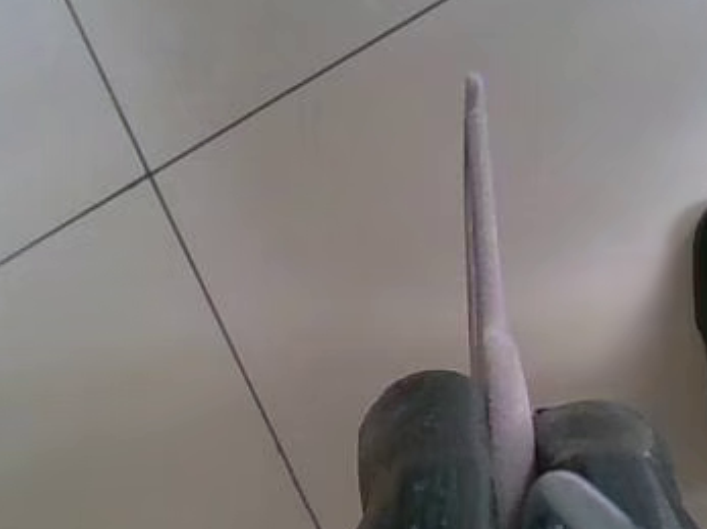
Work out how far the surface at 70,155 is from the camera's viewpoint.
(A) 0.334 metres (B) 0.694 metres
-> B
Work out how far the surface at 467,430 is from the camera's viewpoint.
(A) 0.192 metres (B) 0.078 metres (C) 0.049 metres (D) 0.122 metres
-> B
Work out how far the surface at 498,511 is from the camera's viewpoint.
(A) 0.069 metres (B) 0.045 metres
-> A
